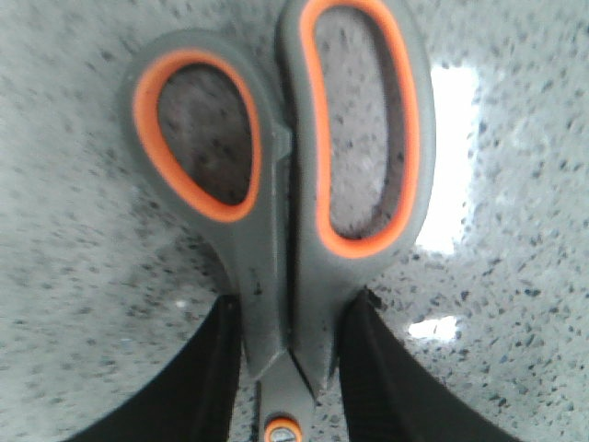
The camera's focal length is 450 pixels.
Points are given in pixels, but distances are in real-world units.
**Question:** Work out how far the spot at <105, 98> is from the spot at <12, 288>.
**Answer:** 6.6 cm

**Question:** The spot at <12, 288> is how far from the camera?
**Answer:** 14.1 cm

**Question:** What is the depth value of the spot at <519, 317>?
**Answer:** 12.7 cm

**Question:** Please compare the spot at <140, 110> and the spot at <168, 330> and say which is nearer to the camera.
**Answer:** the spot at <140, 110>

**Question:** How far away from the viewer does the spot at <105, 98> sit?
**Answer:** 12.9 cm

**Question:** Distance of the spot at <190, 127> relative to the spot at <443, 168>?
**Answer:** 7.1 cm

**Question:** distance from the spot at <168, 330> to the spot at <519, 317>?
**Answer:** 10.1 cm

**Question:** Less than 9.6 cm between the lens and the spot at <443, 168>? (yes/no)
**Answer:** no

